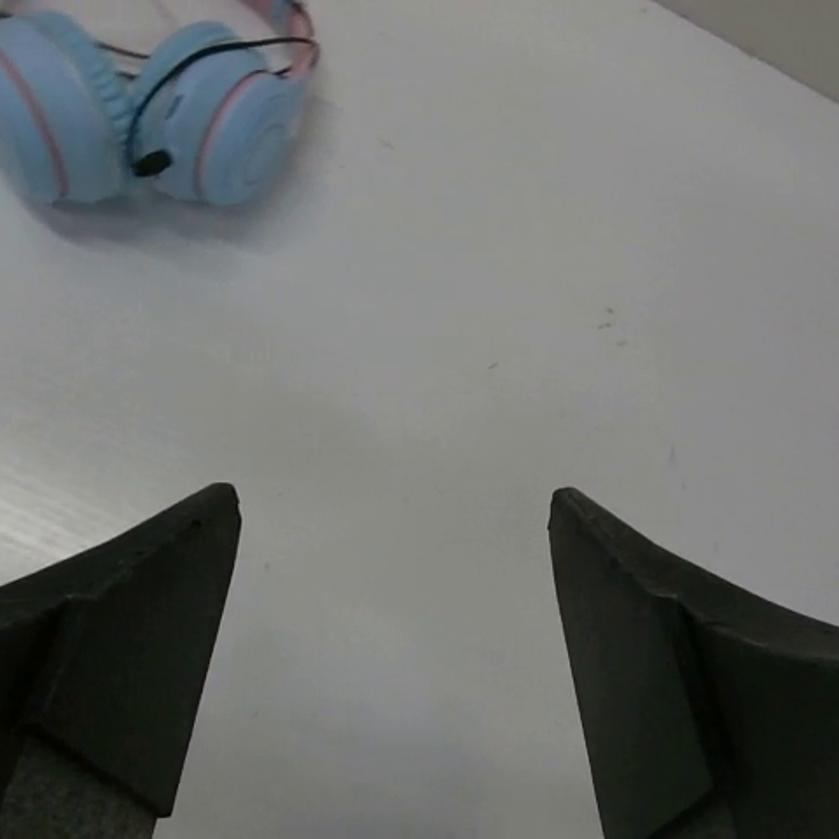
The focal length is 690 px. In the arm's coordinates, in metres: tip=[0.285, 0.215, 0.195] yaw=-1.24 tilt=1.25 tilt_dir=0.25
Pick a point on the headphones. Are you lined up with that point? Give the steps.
Headphones: at (201, 123)
Where the gripper would land if lowered straight down: (314, 593)
Error right in the picture ≈ -0.069 m
Error up in the picture ≈ 0.191 m
Picture right, in the arm's axes = (cos(yaw), sin(yaw)) = (cos(-1.24), sin(-1.24)) = (0.325, -0.946)
Picture up, in the arm's axes = (-sin(yaw), cos(yaw)) = (0.946, 0.325)
Move = error right × picture right + error up × picture up = -0.069 × (0.325, -0.946) + 0.191 × (0.946, 0.325) = (0.158, 0.127) m
Target = tip + move = (0.285, 0.215) + (0.158, 0.127) = (0.443, 0.342) m
Distance to move = √(0.158² + 0.127²) = 0.203 m
Lined up (within 0.02 m)? 0.203 ≥ 0.02, so no
